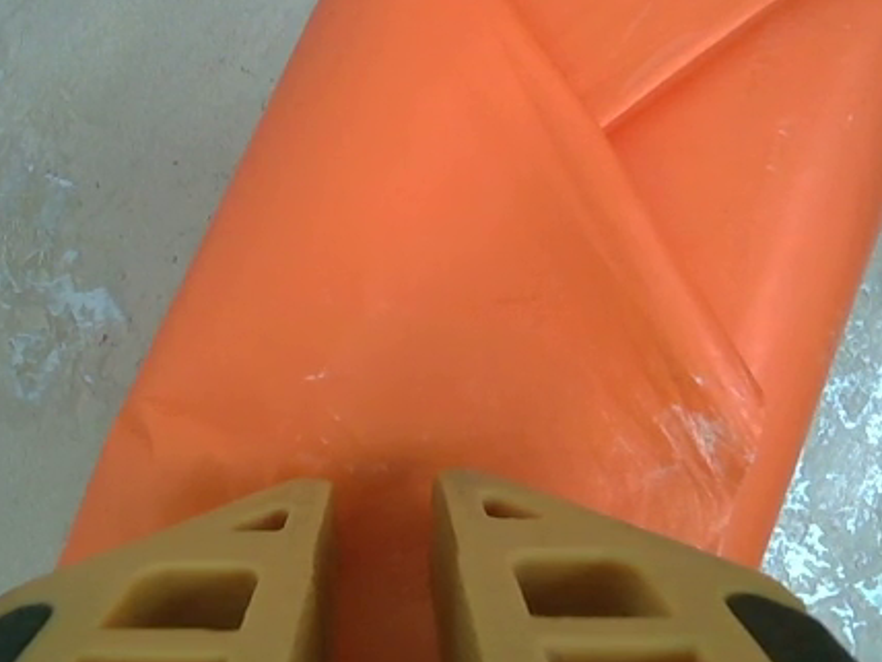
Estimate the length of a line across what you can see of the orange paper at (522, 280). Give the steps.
True span ≈ 8.0 cm
Edge pixels: (250, 149), (811, 420)
Span in the image = √((811 - 250)² + (420 - 149)²) = 623 px
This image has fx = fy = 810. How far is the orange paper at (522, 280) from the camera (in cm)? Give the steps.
Distance from the camera = focal length × true span / span in the image = 810 × 8.0 / 623 = 10.4 cm
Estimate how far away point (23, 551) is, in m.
0.239
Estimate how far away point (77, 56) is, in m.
0.278
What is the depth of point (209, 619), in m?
0.074
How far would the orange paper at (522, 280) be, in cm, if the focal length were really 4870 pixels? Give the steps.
Distance from the camera = focal length × true span / span in the image = 4870 × 8.0 / 623 = 62.5 cm
